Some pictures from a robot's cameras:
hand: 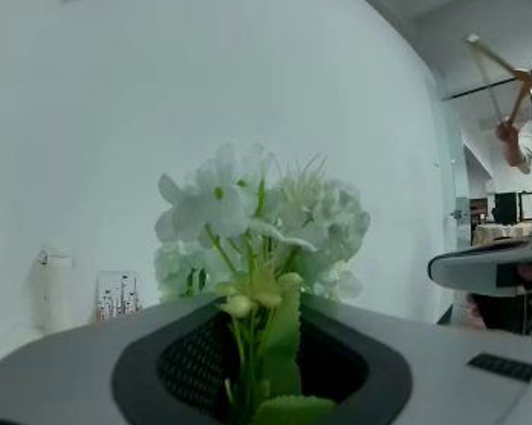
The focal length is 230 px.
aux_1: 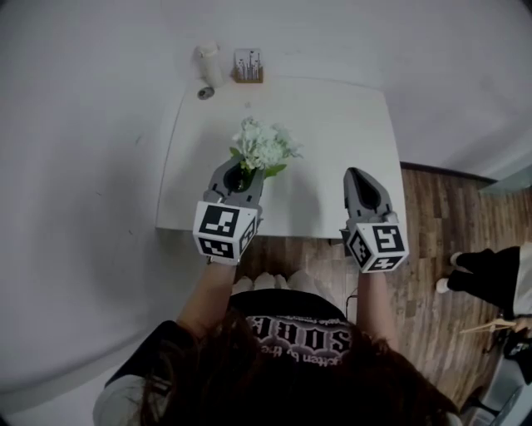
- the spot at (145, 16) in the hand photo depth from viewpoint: 45.8 cm
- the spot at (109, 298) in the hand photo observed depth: 44.9 cm
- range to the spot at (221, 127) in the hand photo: 60.1 cm
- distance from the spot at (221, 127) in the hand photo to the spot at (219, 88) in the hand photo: 12.3 cm
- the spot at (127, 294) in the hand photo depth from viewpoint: 47.2 cm
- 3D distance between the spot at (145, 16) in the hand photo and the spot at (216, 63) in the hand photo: 25.1 cm
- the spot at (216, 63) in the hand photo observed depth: 58.5 cm
